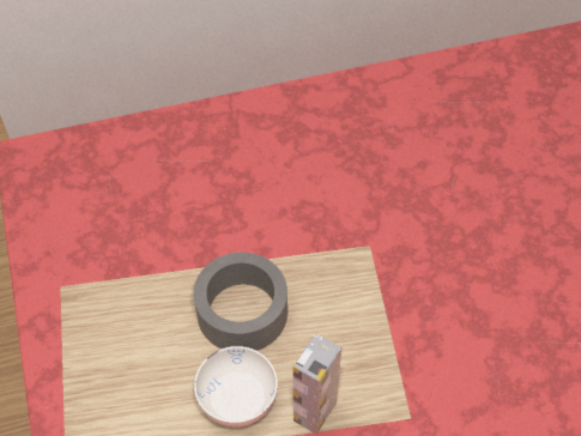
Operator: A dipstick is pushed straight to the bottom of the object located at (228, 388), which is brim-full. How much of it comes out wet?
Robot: About 33 millimeters.
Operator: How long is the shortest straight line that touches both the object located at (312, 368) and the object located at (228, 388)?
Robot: About 23 millimeters.
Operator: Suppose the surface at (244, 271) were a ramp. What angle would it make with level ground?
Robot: About 90 degrees.
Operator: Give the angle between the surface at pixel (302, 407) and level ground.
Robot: About 90 degrees.
